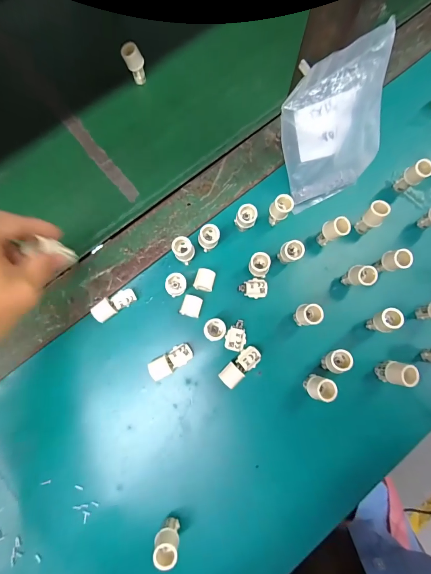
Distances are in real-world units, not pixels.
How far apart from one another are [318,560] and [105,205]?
45.1 cm

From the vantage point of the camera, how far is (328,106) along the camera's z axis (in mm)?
286

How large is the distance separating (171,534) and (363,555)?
0.197 m

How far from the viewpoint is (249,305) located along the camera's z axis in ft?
1.065

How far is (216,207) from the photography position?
1.106 ft

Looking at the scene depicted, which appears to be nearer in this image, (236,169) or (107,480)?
(107,480)

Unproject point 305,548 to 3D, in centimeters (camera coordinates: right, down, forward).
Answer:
(8.5, 24.5, 28.4)

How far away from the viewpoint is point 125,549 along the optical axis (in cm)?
27.5

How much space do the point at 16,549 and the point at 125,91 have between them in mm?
499

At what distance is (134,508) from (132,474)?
29 mm

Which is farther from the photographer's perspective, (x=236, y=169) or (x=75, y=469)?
(x=236, y=169)

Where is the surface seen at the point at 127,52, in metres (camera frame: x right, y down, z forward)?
(-0.100, -0.266, 0.344)

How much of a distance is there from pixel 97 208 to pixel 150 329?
0.151 meters

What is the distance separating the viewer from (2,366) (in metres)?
0.302

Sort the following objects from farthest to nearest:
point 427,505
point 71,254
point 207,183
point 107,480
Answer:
1. point 427,505
2. point 207,183
3. point 107,480
4. point 71,254

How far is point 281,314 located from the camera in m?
0.320

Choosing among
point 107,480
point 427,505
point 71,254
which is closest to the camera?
point 71,254

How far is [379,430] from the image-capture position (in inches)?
11.80

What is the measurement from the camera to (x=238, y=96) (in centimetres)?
37.2

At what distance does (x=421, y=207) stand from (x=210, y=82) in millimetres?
291

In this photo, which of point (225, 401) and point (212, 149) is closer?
point (225, 401)

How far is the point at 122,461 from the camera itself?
291mm

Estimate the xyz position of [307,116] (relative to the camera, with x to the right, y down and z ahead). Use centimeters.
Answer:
(8.8, -16.3, 29.1)
